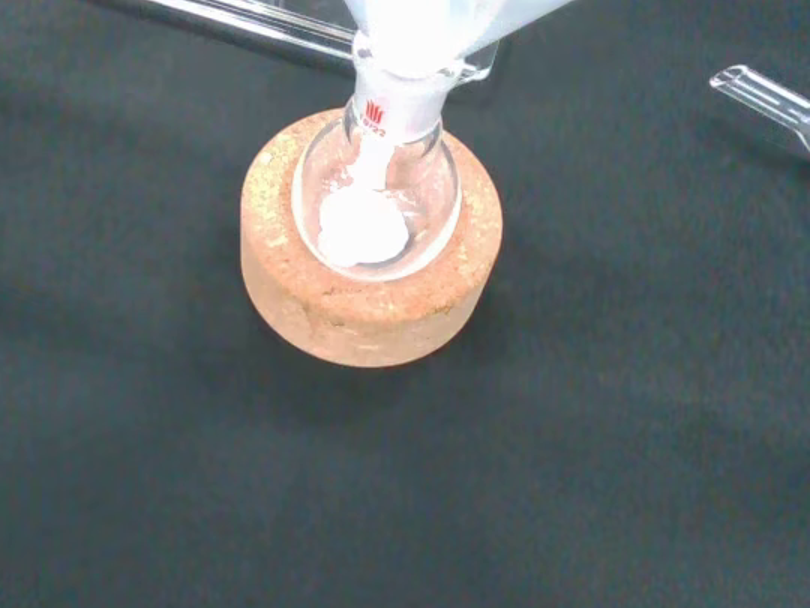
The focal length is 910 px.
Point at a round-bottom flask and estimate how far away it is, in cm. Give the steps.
Position in the image: (377, 207)
Opposite edges: (312, 142), (459, 188)
Span in pixels = √((459 - 312)² + (188 - 142)²) = 154 px
Real span ≈ 4.4 cm
Distance = focal length · real span / span in pixels = 910 · 4.4 / 154 = 26.0 cm
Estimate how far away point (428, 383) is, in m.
0.279
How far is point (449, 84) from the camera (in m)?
0.218
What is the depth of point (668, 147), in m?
0.333
